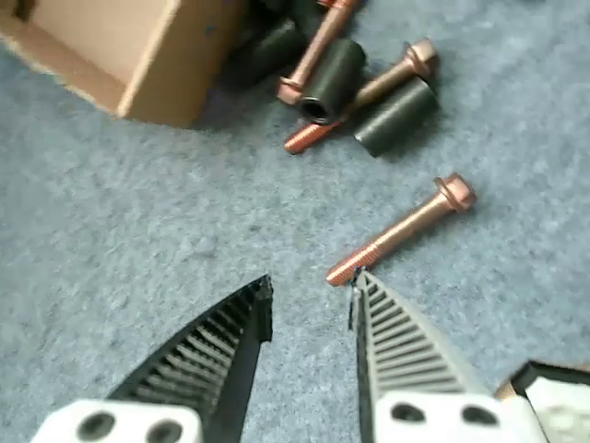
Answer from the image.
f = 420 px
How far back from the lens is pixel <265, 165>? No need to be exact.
Roughly 21 centimeters.

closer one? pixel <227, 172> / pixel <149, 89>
Pixel <149, 89> is closer.

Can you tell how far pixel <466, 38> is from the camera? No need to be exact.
Estimated at 17 centimeters.

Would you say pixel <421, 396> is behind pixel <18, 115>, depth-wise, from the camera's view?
no

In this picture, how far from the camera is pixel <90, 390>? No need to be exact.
Somewhere near 26 centimeters.

